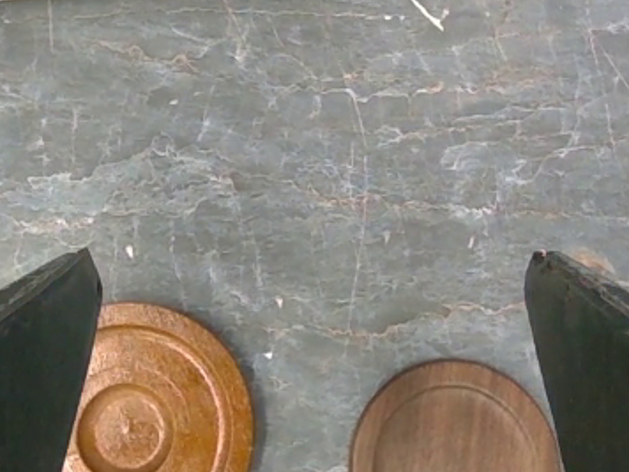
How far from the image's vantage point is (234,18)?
0.375 m

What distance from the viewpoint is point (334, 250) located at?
1.163 feet

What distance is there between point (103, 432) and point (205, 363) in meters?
0.053

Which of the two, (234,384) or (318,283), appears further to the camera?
(318,283)

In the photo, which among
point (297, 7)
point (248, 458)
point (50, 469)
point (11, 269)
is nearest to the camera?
point (50, 469)

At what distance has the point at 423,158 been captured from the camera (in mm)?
363

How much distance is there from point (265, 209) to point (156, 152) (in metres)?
0.059

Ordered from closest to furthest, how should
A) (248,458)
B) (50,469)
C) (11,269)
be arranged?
(50,469)
(248,458)
(11,269)

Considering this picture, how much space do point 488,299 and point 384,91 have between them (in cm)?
11.1

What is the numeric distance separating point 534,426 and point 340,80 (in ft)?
0.596

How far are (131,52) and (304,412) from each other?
0.626ft

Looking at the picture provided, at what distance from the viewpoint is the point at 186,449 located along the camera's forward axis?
0.328 meters

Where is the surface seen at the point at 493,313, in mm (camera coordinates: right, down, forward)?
(82, 35, 350)

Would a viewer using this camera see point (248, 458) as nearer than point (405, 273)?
Yes

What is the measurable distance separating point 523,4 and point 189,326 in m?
0.228

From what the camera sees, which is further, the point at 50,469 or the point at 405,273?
the point at 405,273

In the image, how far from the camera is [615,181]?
362 mm

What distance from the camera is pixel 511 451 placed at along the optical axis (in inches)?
13.09

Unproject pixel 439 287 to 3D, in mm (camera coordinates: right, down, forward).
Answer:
(57, 23, 352)

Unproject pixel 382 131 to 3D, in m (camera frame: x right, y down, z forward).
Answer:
(0.033, -0.050, 0.366)

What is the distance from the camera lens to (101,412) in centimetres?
33.3

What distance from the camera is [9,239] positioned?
353 mm

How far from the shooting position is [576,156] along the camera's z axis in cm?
36.5
